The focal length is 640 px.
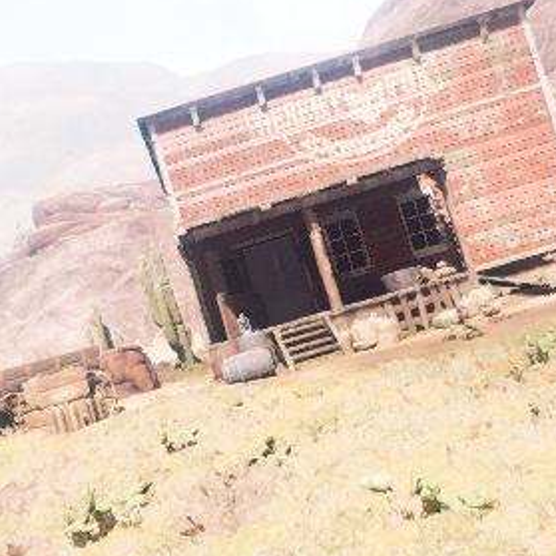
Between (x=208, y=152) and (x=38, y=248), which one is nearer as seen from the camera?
(x=208, y=152)

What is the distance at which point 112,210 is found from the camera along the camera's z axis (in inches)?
2366

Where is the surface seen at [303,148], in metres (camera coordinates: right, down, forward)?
(0.55, -3.31, 17.10)

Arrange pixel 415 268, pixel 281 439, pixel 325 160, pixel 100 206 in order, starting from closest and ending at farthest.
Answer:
pixel 281 439 → pixel 415 268 → pixel 325 160 → pixel 100 206

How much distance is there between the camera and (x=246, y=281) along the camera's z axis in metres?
16.4

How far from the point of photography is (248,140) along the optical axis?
17.0 m

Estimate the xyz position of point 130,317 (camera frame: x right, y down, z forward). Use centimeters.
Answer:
(-1059, 288, 4400)

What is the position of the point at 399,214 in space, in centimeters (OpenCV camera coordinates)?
(298, -157, 1715)

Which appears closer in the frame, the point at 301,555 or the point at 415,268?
the point at 301,555

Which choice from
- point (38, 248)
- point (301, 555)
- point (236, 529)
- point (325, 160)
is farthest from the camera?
point (38, 248)

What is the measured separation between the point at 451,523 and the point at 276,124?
506 inches

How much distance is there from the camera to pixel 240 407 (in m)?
10.4

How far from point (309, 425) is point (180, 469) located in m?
1.97

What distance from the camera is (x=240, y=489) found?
300 inches

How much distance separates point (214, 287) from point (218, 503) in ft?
27.8

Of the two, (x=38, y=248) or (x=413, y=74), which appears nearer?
(x=413, y=74)

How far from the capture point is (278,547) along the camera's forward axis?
6503 millimetres

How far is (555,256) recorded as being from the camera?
14537mm

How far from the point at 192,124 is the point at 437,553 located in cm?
1347

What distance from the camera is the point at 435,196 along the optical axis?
681 inches

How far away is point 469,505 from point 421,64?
13.9 metres

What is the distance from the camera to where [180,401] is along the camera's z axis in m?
11.3

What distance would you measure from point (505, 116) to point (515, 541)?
14.2 meters
